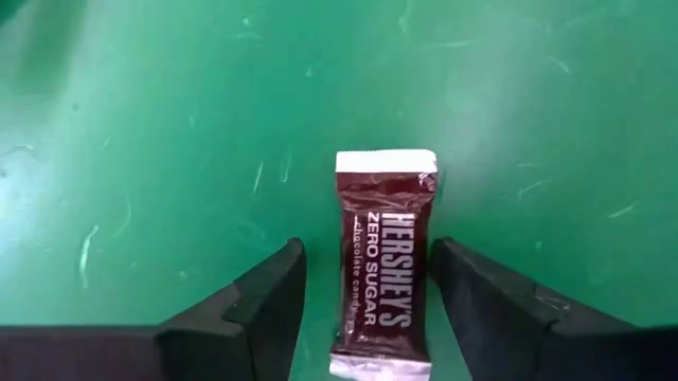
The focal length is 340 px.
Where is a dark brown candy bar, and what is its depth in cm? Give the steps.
Location: (387, 179)
Endpoints: (342, 263), (425, 266)
Size in pixels = sqrt((425 - 342)^2 + (266 - 263)^2) = 83 px
True size ≈ 2.5 cm
Distance = focal length * true size / size in pixels = 340 * 2.5 / 83 = 10.2 cm
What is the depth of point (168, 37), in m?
0.119
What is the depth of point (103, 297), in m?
0.121
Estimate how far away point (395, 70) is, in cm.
11.2
